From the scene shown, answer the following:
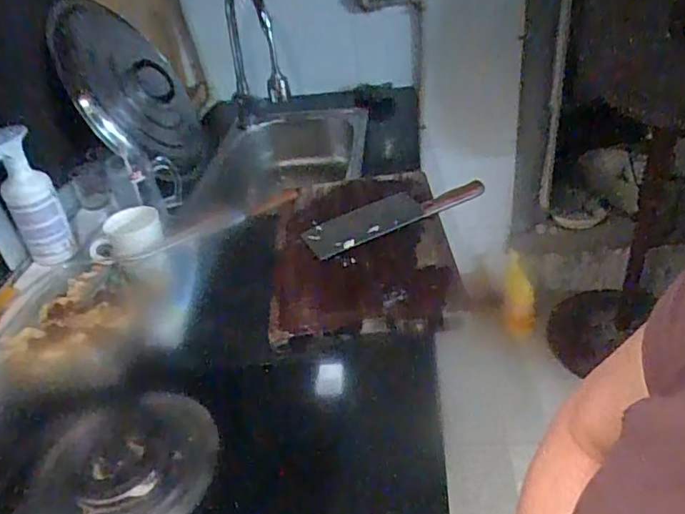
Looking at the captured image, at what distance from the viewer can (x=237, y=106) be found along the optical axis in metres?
1.229

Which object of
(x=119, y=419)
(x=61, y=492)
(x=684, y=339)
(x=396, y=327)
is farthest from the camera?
(x=396, y=327)

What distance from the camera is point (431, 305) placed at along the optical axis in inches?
29.73

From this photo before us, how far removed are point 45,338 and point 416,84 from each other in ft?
3.662

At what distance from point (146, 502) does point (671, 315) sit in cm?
54.0

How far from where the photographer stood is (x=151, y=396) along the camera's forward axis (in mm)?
692

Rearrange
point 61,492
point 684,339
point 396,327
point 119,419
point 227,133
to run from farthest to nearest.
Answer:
point 227,133 → point 396,327 → point 119,419 → point 61,492 → point 684,339

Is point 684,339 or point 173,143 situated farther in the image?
point 173,143

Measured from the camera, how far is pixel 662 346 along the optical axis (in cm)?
29.9

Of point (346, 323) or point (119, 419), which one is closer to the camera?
point (119, 419)

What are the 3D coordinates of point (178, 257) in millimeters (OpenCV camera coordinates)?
(-248, 1, 854)

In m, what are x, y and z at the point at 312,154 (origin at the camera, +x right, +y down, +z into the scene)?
(-0.074, -0.254, 1.382)

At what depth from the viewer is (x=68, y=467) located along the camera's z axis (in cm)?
59.1

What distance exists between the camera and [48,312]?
769mm

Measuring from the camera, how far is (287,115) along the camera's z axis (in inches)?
50.84

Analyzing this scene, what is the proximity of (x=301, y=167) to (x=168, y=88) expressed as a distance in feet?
1.315

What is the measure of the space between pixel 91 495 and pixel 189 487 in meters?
0.100

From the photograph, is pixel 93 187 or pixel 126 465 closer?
pixel 126 465

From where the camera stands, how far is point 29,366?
2.218 feet

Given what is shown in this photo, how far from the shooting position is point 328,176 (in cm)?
145.0

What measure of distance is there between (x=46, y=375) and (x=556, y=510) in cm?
57.2

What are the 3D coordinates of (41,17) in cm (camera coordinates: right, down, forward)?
(-45.3, -36.0, 84.6)

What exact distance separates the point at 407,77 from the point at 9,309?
103.5 cm
